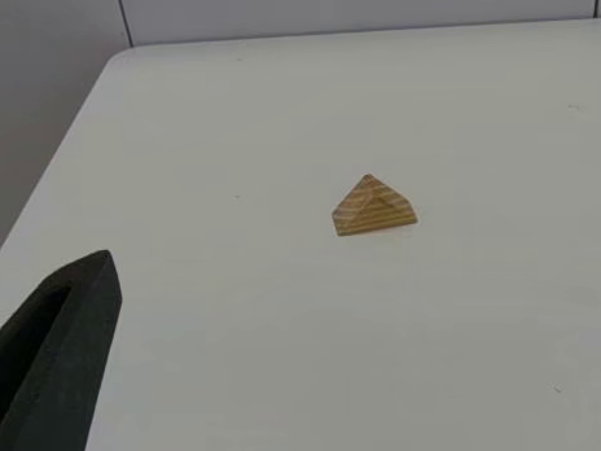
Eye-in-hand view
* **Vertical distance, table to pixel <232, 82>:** 0.000 metres
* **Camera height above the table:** 0.294 metres
